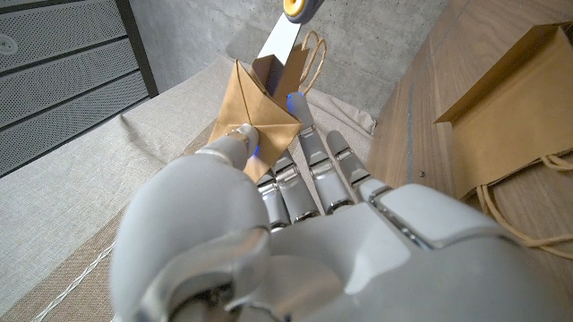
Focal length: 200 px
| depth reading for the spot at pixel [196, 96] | 81.4 centimetres |
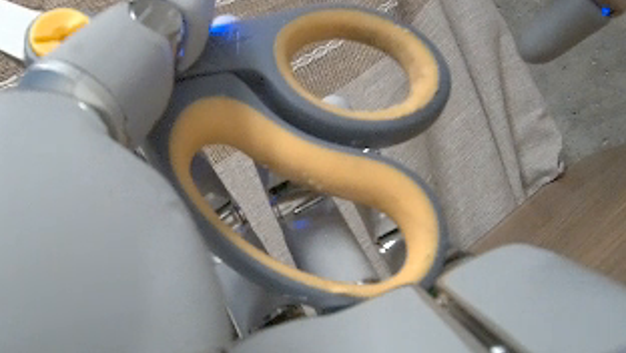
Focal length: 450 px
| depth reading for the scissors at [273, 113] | 11.7 centimetres |
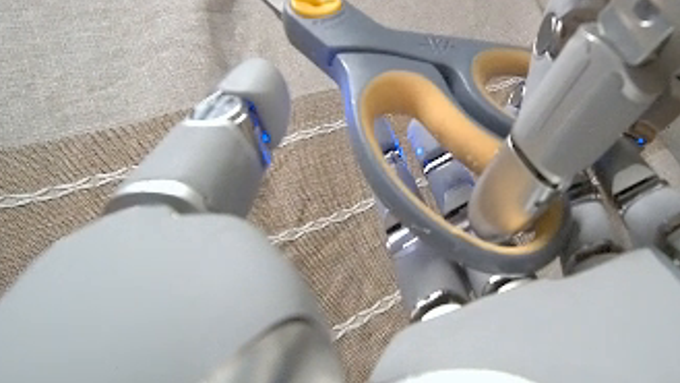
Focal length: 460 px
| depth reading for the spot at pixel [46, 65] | 55.7 centimetres |
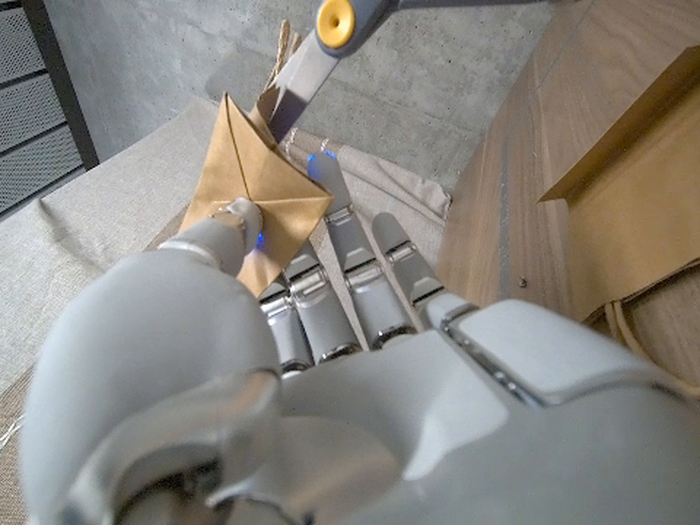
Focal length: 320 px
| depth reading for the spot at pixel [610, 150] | 27.2 centimetres |
